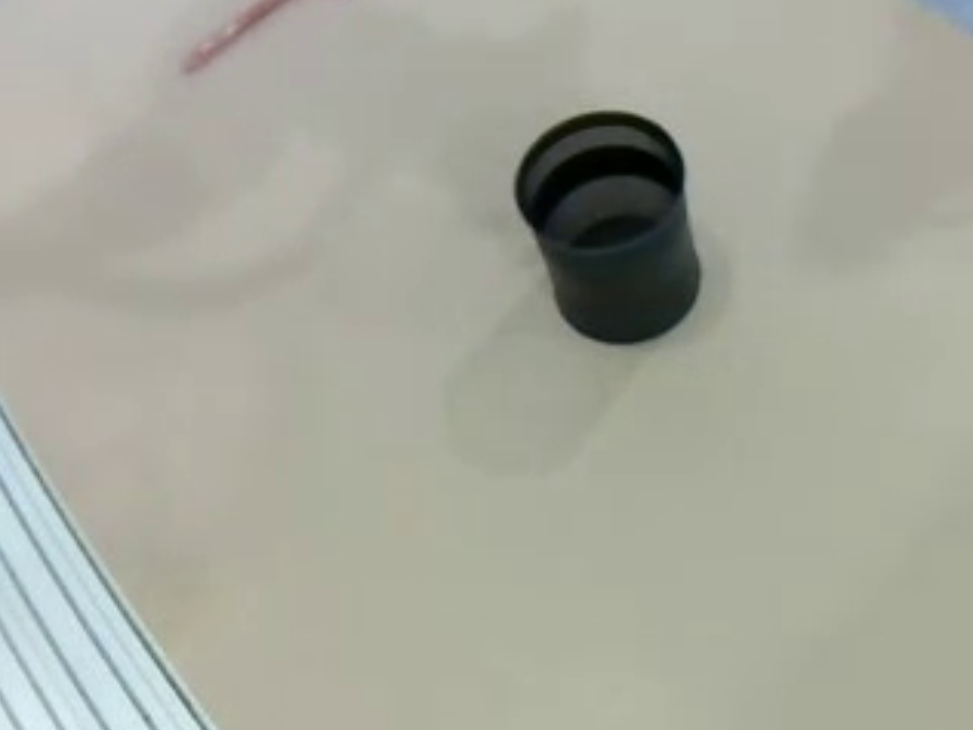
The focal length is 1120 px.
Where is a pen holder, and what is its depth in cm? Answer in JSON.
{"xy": [605, 207], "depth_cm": 56.4}
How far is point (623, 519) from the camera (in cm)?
56.7
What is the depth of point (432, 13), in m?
0.693
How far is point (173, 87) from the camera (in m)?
0.704
